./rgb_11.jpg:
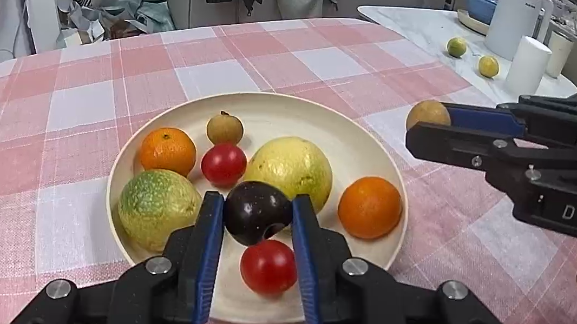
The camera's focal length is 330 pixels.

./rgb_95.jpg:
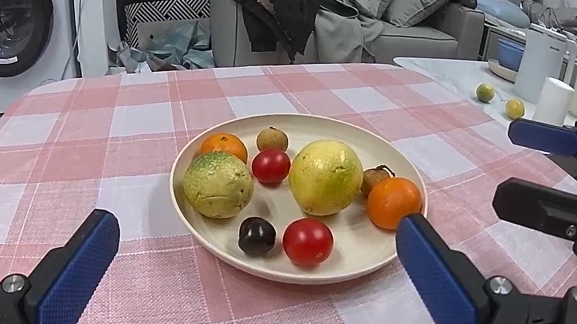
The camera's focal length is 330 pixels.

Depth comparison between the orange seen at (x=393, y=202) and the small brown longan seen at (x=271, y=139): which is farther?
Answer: The small brown longan.
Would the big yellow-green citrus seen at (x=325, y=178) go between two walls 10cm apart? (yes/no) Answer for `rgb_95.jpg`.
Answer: Yes.
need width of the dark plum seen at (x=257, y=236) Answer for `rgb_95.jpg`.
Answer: 2.4cm.
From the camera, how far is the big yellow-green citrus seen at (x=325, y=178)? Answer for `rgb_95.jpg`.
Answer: 21.4cm.
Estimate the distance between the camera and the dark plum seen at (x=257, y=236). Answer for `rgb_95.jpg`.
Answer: 19.6cm.
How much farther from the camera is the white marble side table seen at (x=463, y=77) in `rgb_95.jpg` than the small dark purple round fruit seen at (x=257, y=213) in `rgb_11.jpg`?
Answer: 74.0cm.
